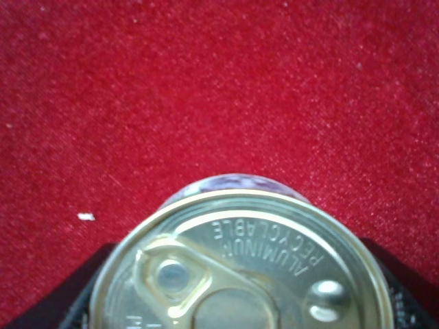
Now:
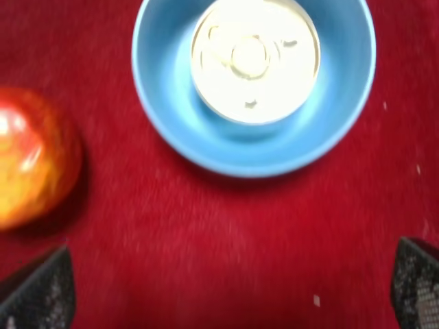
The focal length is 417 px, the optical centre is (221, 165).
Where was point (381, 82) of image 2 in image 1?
out of view
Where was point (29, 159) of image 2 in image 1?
out of view
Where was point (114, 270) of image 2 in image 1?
out of view
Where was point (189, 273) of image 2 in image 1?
out of view
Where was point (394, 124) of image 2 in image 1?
out of view
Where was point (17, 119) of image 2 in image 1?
out of view
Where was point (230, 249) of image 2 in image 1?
out of view
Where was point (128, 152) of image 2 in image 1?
out of view
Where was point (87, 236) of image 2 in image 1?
out of view
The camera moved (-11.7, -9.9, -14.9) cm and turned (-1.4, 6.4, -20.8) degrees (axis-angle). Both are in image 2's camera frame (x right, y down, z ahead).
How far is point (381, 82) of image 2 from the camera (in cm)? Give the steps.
Same point in image 1: out of view, so can't triangulate
Estimated depth ≈ 25.0 cm
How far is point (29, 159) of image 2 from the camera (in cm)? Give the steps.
Same point in image 1: out of view, so can't triangulate
Estimated depth ≈ 19.3 cm
